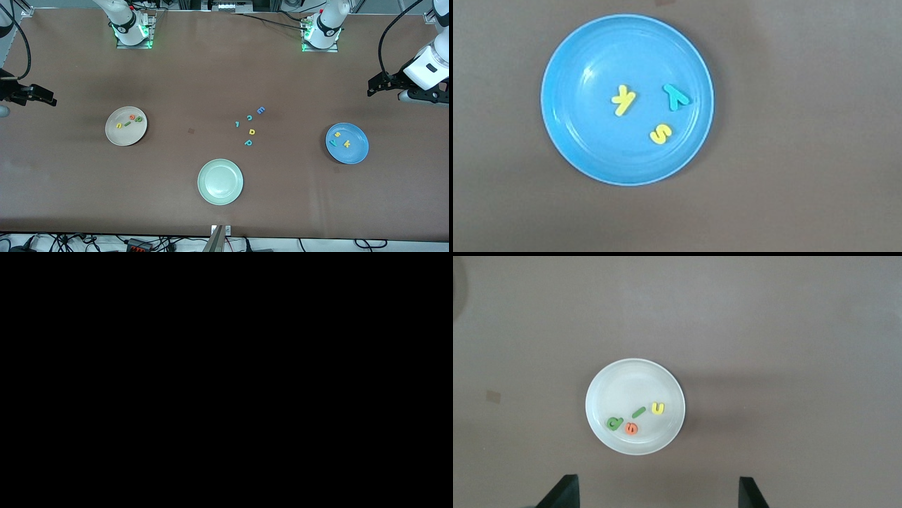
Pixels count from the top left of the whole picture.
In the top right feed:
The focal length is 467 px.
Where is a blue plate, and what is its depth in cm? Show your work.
Pixel: (583, 140)
Endpoints: (541, 100), (713, 100)
Size in the image = 713 − 541 = 172 px
Physical size ≈ 19.7 cm
Distance from the camera = focal length × physical size / size in the image = 467 × 19.7 / 172 = 53.5 cm
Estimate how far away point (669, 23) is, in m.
0.547
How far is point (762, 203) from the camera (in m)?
0.576
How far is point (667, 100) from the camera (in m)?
0.552
